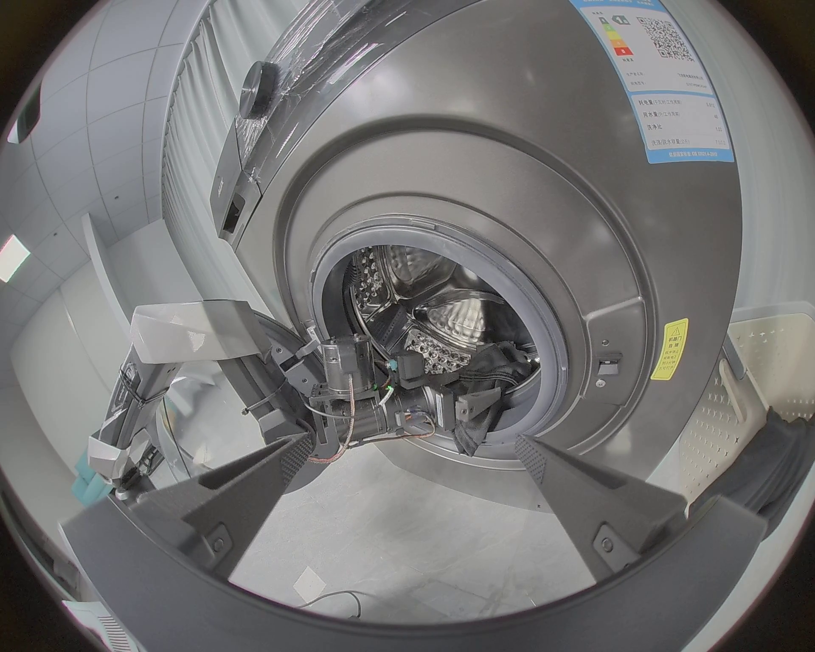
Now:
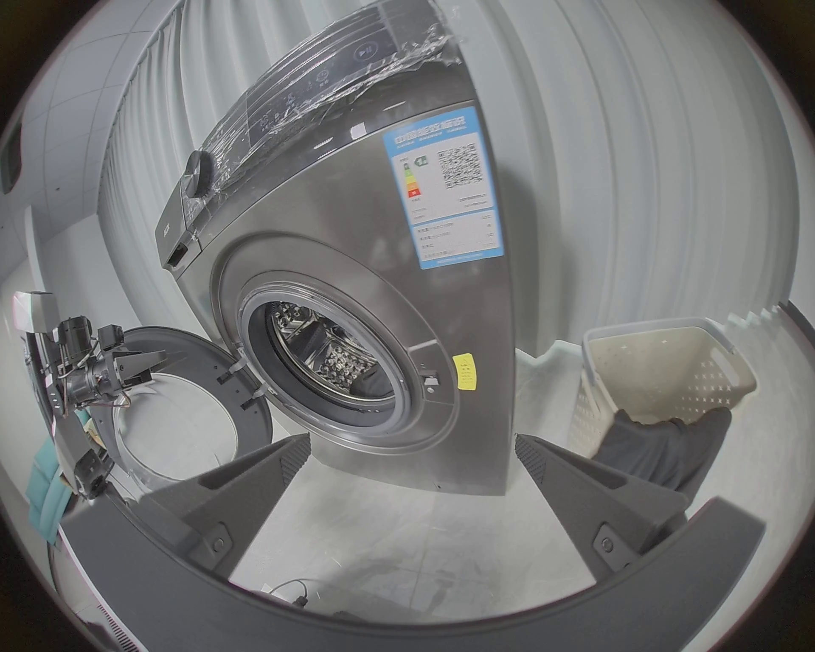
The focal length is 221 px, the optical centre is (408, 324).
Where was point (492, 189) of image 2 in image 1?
moved
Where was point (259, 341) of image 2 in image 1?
[334, 318]
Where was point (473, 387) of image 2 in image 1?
[668, 376]
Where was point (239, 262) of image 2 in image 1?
[313, 198]
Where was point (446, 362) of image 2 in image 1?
[646, 336]
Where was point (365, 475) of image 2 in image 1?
[444, 483]
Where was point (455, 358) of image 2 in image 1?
[667, 327]
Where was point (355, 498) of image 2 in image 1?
[429, 507]
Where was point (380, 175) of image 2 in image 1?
[569, 25]
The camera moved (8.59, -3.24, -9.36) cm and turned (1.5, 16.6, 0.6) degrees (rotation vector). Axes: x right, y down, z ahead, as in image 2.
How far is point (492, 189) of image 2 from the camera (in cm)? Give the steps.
In image 1: it moved, so can't triangulate
Depth: about 13.5 cm
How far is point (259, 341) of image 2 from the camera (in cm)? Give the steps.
In image 1: (334, 318)
Lens distortion: too large to triangulate
Depth: about 37.7 cm
